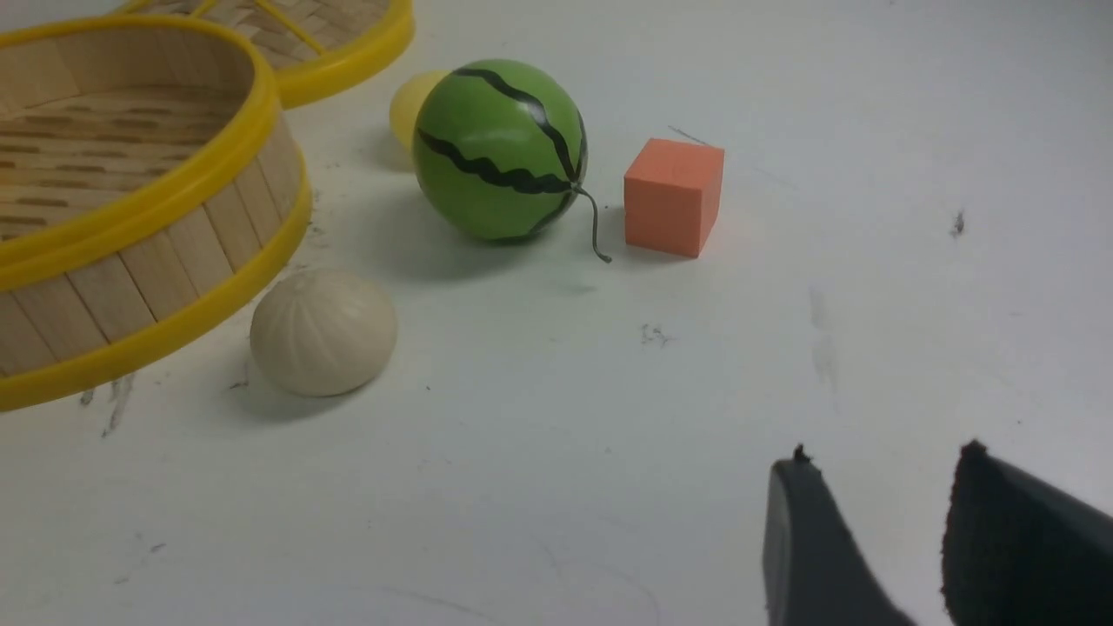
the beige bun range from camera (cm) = 28.1
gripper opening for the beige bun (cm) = 5.2
